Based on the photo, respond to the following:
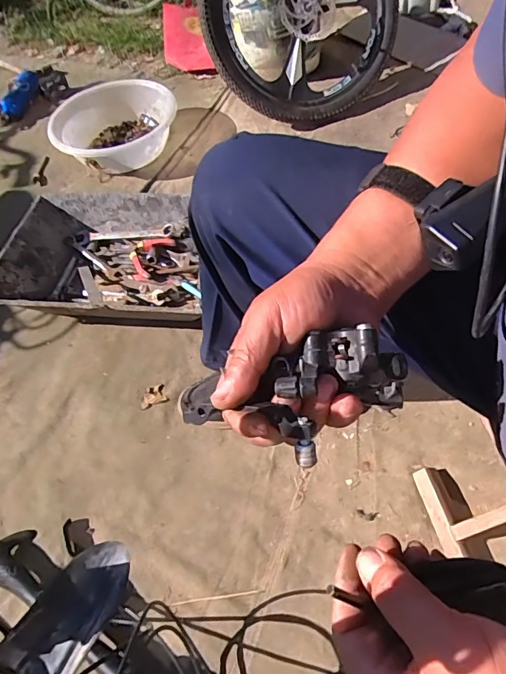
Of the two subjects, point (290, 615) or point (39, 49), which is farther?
point (39, 49)

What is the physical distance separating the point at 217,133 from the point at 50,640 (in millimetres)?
1210

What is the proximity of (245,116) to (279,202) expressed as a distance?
1.031 meters

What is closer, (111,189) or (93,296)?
(93,296)

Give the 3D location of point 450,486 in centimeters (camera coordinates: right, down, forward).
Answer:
(29.6, 22.1, 69.0)

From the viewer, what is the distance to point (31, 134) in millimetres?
1278

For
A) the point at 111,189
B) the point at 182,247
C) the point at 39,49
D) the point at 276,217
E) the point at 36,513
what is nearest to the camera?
the point at 276,217

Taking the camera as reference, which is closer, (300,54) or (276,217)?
(276,217)

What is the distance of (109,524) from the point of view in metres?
0.718

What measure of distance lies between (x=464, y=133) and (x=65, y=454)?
0.746m

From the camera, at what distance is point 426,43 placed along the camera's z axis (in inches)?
51.79

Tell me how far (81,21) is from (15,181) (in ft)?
2.985

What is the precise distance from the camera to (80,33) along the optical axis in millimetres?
1642

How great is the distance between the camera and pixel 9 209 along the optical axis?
1.154 m

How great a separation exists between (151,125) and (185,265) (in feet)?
1.885

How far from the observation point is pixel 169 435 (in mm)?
782

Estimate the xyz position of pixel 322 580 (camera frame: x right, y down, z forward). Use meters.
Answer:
(0.097, 0.335, 0.651)

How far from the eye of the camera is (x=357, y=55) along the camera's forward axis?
4.558 feet

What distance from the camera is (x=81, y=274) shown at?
0.952 metres

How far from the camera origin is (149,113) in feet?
4.235

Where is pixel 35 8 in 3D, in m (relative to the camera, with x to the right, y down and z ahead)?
(-0.838, -1.265, 1.639)

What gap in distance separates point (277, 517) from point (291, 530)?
0.092 feet

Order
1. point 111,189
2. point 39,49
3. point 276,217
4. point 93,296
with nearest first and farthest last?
1. point 276,217
2. point 93,296
3. point 111,189
4. point 39,49
